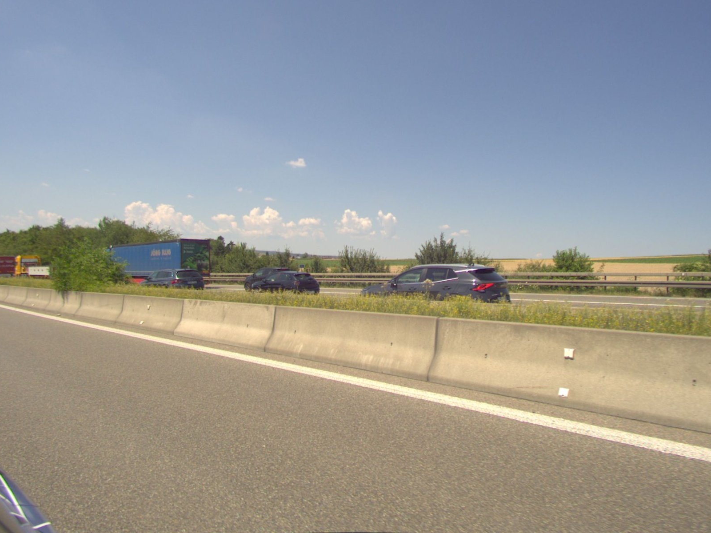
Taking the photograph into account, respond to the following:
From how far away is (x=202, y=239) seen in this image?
36.1 meters

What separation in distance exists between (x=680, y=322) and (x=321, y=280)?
15.4 meters

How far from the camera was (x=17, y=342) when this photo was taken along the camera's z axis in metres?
9.61

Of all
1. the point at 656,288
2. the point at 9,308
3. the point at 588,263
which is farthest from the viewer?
the point at 588,263

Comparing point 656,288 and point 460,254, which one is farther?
point 460,254

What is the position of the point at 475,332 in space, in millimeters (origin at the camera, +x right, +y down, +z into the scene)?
(1513, 802, 5595)

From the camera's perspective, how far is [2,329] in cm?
1194

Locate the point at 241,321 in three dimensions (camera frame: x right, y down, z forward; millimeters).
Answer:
(-2251, 1060, 8798)

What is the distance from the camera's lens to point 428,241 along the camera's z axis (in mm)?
34184

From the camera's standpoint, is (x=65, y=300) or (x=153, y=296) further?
(x=65, y=300)

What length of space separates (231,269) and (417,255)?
2373 cm

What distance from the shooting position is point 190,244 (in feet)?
116

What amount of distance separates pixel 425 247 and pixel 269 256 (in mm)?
21113

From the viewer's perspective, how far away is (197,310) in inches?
395

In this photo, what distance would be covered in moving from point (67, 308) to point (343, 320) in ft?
43.3

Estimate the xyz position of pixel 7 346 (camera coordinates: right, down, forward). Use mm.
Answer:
(-7042, 1578, 9012)

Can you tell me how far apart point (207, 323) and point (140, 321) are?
301 centimetres

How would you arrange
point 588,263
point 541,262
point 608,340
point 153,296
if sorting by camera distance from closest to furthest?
1. point 608,340
2. point 153,296
3. point 588,263
4. point 541,262

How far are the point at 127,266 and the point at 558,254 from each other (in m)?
23.7

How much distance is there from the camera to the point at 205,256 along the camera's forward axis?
36.2 metres

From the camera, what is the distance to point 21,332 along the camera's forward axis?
11418 mm

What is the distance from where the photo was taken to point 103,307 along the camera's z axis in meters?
13.7

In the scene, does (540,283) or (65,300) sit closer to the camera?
(540,283)
